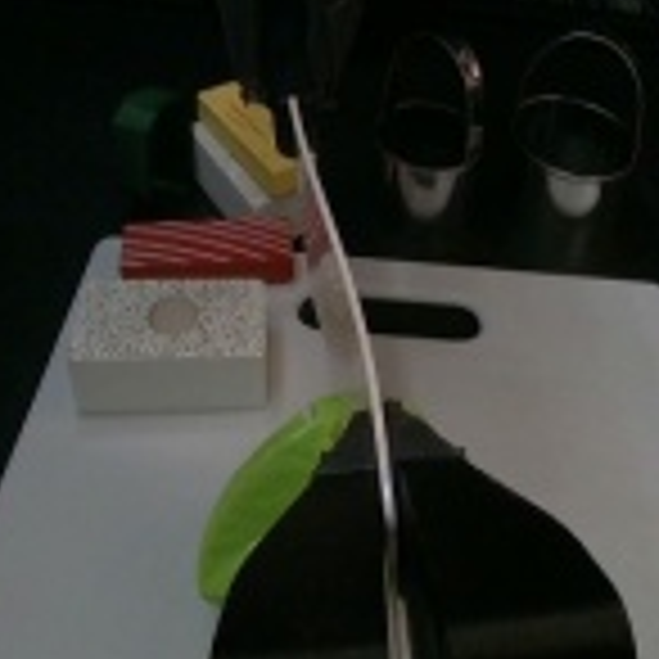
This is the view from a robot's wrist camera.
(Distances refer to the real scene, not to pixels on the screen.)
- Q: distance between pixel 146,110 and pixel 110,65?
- 5.2 in.
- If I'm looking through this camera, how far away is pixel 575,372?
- 12.5 in.
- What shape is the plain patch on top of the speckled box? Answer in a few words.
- A circle
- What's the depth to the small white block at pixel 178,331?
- 11.5 in.
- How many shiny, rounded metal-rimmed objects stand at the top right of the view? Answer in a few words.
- Two
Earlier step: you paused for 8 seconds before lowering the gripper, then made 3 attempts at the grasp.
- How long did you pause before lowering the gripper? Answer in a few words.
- 8 seconds
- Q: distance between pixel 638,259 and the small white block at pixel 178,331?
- 9.7 in.
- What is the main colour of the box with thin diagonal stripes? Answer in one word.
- Red
